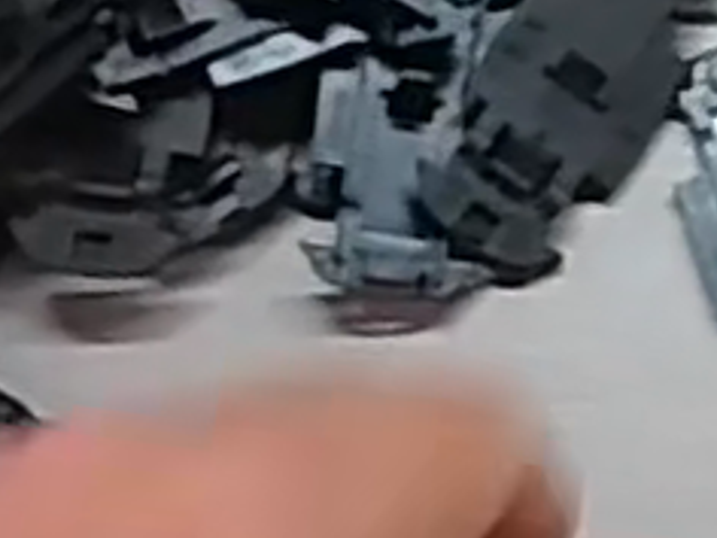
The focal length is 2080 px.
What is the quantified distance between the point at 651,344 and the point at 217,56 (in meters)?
0.083

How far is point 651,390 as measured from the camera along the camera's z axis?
1.075 feet

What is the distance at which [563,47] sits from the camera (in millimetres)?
337

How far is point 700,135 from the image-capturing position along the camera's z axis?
33.9 centimetres

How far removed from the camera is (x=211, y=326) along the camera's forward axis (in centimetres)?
34.5

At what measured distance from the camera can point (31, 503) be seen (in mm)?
221

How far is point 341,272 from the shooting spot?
0.333m

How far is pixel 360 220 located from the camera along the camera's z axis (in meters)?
0.338

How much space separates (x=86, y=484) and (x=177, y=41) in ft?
0.429

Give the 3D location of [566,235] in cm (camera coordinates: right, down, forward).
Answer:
(3.4, -0.5, 33.8)

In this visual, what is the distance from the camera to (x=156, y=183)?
338 mm

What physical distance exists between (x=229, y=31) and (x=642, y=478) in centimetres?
9.7

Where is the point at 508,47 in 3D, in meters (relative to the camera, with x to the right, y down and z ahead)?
(0.024, -0.036, 0.336)

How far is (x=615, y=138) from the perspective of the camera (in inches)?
13.26

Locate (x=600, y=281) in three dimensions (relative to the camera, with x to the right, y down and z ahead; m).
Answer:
(0.039, 0.002, 0.334)

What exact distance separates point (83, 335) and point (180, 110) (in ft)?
0.134

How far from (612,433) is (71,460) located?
12.7 cm

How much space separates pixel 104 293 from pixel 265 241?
0.027 metres
